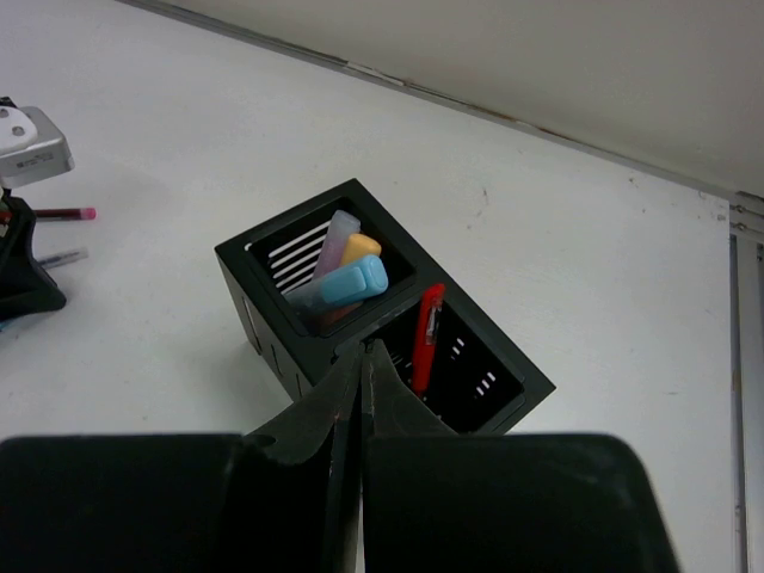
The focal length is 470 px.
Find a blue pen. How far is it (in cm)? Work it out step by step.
Location: (356, 281)
Edges: (330, 272), (345, 305)
Apparent size = sqrt((345 - 330)**2 + (305 - 272)**2) = 36 px
True size ~ 2.2 cm
Depth = focal length * true size / apparent size = 470 * 2.2 / 36 = 28.7 cm
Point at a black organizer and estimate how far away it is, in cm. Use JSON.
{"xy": [486, 384], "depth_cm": 28.4}
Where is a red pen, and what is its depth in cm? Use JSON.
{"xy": [431, 305], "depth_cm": 27.2}
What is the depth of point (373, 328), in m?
0.266
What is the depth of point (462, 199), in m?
0.496
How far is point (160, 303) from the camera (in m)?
0.404
